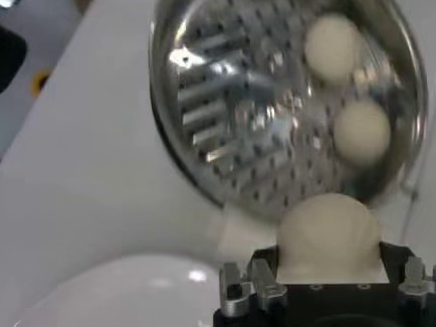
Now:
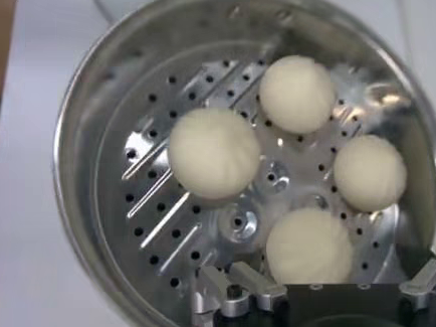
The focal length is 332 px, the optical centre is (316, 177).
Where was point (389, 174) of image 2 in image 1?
[375, 136]
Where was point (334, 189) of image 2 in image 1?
[330, 133]
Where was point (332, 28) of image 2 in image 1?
[382, 10]
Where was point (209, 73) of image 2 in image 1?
[277, 3]
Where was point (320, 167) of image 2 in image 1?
[328, 112]
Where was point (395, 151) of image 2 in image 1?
[388, 124]
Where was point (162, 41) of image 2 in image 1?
out of view
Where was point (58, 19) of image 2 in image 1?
out of view
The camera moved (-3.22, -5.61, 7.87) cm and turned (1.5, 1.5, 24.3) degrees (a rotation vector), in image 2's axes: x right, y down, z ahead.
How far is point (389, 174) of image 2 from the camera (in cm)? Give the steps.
Same point in image 1: (375, 136)
Lens distortion: small
With the camera's turn undone = (375, 136) rotated by (-1.5, -1.5, -24.3) degrees = (346, 126)
Shift in y = 126 - 174 = -48 px
Pixels from centre = 126 - 177 = -51 px
Depth = (focal length × move down - pixels from centre × move ahead) / shift = (332 × (-5.61) - (-51) × 7.87) / (-48) = (-1862.52 - (-401.37)) / (-48) = -1461.15 / (-48) = 30.4 cm
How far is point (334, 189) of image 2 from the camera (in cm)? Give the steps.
Same point in image 1: (330, 133)
Lens distortion: small
With the camera's turn undone = (330, 133) rotated by (-1.5, -1.5, -24.3) degrees = (304, 142)
Shift in y = 142 - 189 = -47 px
Pixels from centre = 142 - 177 = -35 px
Depth = (focal length × move down - pixels from centre × move ahead) / shift = (332 × (-5.61) - (-35) × 7.87) / (-47) = (-1862.52 - (-275.45)) / (-47) = -1587.07 / (-47) = 33.8 cm
